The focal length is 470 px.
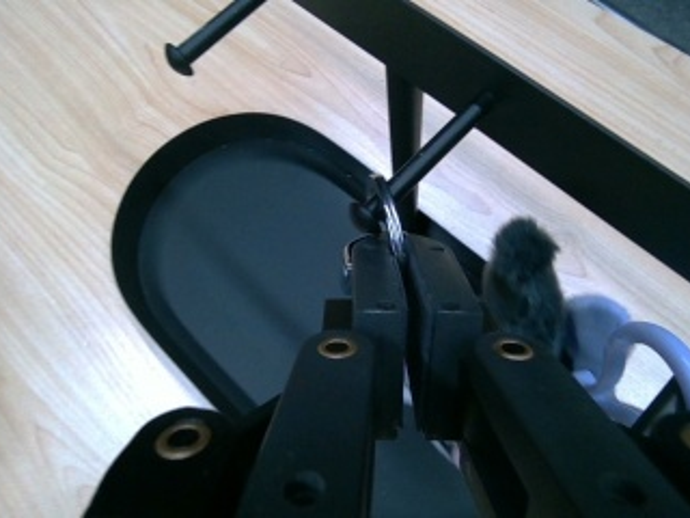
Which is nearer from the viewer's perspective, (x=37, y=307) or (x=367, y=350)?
(x=367, y=350)

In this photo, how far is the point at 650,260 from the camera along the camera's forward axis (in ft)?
0.889

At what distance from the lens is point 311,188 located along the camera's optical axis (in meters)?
0.305

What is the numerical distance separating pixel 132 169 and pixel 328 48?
16.4cm

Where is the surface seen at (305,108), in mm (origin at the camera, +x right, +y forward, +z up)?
(-28, 329, 105)

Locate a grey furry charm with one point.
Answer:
(522, 273)

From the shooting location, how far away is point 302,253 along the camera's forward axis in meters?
0.293

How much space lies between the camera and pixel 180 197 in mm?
316

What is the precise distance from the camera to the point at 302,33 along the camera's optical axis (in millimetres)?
349

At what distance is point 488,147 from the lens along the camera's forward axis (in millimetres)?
305

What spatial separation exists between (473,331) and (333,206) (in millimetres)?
229

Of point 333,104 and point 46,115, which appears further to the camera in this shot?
point 46,115

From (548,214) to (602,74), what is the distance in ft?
0.369

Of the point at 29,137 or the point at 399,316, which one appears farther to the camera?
the point at 29,137

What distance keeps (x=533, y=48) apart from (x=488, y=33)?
0.034 meters

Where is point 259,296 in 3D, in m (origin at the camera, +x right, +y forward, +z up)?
(-0.052, 0.288, -0.023)

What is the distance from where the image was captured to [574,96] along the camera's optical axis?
1.018 ft

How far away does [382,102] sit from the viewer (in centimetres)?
32.4

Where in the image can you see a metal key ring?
(389, 216)
